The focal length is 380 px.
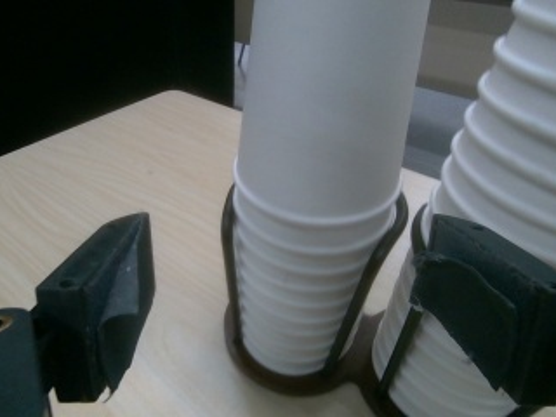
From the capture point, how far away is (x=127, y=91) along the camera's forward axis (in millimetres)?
1235

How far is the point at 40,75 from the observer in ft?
3.156

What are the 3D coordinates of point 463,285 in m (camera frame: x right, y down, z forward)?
(0.039, 0.017, 0.083)

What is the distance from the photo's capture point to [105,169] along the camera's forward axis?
1.512 feet

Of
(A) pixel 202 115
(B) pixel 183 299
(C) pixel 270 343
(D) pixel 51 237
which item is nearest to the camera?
(C) pixel 270 343

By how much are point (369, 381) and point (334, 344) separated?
0.143ft

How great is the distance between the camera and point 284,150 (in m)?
0.162

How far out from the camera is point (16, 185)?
0.426m

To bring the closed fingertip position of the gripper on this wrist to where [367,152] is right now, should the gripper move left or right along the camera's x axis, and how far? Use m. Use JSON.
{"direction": "right", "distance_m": 0.035}

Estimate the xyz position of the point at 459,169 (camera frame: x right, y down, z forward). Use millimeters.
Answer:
(75, -16, 162)

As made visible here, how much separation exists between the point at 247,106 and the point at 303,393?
19.1cm

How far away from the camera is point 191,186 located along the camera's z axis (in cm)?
44.1

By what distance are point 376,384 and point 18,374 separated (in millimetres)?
242

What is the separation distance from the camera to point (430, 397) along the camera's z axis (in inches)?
8.41

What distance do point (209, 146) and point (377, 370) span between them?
362mm

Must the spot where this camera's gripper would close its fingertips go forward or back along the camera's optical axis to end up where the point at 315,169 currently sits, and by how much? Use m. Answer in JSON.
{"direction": "forward", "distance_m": 0.046}

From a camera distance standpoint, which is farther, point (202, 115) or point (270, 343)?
point (202, 115)

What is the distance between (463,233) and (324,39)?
8.5cm

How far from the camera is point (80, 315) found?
0.061 metres

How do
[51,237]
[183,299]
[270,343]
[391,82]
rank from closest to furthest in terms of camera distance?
[391,82] → [270,343] → [183,299] → [51,237]

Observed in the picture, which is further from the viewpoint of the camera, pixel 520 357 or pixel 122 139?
pixel 122 139

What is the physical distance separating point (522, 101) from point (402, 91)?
41 millimetres

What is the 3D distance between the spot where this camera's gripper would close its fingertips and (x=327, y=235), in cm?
6.6

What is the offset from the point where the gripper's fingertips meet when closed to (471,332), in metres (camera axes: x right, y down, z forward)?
(0.039, 0.020, -0.031)

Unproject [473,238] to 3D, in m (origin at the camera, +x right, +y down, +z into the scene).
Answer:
(0.042, 0.007, 0.084)

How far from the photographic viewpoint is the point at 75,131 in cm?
53.3

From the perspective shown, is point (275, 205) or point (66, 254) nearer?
point (275, 205)
